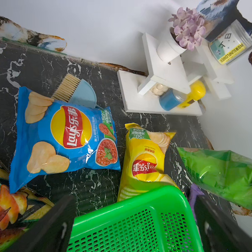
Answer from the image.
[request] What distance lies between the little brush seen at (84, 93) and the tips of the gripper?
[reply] Around 361mm, I'd say.
